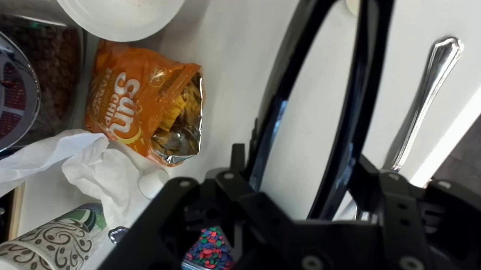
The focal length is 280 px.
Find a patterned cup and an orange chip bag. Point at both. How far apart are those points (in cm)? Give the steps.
Patterned cup: pixel (52, 239), depth ≈ 30.3 cm
Orange chip bag: pixel (142, 101), depth ≈ 23.9 cm
Gap in the image plane ≈ 18.9 cm
Depth gap = 30.3 − 23.9 = 6.4 cm
Total distance = √(gap in the image plane² + depth gap²) = √(18.9² + 6.4²) = 20.0 cm
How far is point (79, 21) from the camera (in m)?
0.266
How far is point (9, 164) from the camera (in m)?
0.251
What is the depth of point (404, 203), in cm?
9.7
